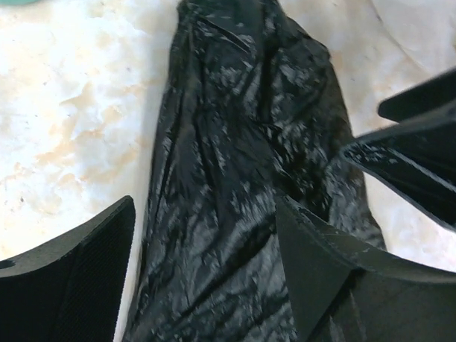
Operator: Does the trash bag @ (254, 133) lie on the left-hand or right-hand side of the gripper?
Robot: right
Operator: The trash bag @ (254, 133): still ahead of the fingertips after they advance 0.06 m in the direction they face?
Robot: yes
